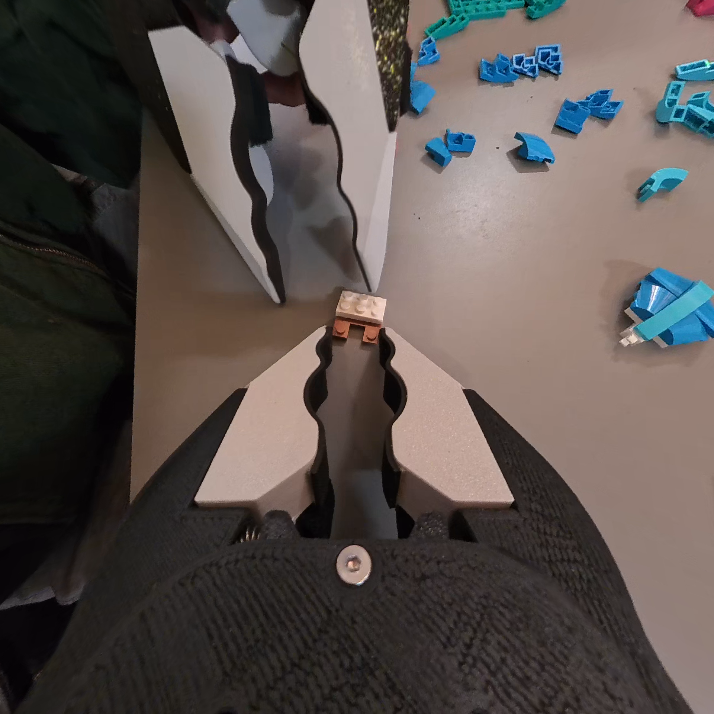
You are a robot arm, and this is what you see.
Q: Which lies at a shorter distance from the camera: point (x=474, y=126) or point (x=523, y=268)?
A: Point (x=523, y=268)
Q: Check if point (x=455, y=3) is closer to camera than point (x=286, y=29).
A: No
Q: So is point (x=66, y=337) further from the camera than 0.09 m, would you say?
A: Yes
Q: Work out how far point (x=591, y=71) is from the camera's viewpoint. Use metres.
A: Approximately 0.21 m
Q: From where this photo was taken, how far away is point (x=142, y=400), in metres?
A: Approximately 0.15 m
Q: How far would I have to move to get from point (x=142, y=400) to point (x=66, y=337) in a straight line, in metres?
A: Approximately 0.08 m
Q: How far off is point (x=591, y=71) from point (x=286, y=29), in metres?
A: Approximately 0.22 m
